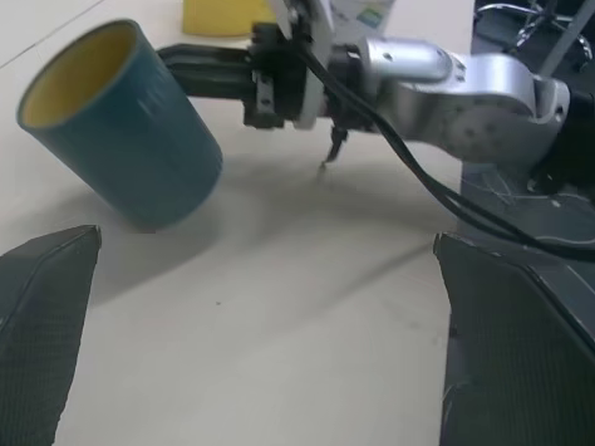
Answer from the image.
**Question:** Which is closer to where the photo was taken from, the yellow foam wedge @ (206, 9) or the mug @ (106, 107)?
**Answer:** The mug is nearer the lens.

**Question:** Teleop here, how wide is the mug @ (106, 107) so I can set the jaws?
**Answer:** Just about 2.9 inches.

